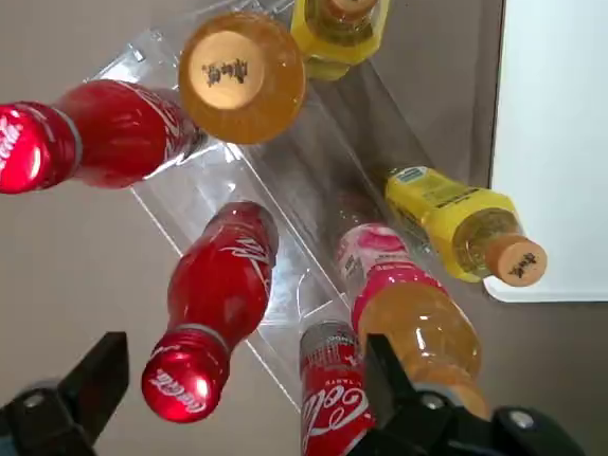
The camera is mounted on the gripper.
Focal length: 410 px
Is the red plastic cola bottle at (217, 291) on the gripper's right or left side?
left
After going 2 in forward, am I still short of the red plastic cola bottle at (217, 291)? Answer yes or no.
no
